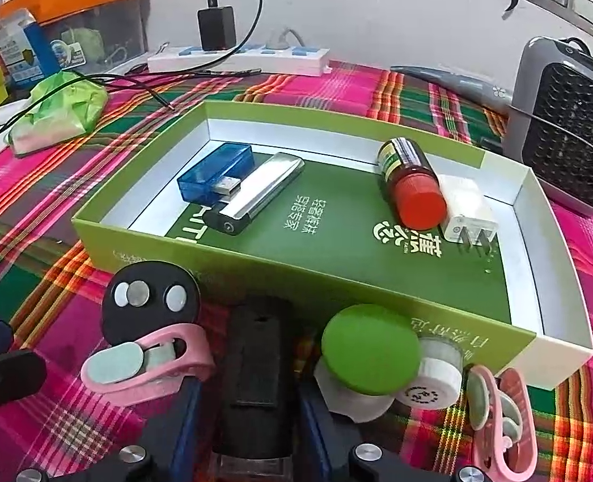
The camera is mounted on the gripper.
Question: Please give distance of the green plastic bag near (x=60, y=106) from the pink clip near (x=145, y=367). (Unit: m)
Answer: 0.300

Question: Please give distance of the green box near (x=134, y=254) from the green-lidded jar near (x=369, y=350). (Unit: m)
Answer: 0.104

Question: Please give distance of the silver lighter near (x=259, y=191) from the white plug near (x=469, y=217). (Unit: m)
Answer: 0.116

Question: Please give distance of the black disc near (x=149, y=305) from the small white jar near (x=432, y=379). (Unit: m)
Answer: 0.108

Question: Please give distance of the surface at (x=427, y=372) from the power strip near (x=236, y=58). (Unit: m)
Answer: 0.436

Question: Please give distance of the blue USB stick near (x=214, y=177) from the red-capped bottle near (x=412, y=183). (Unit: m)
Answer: 0.109

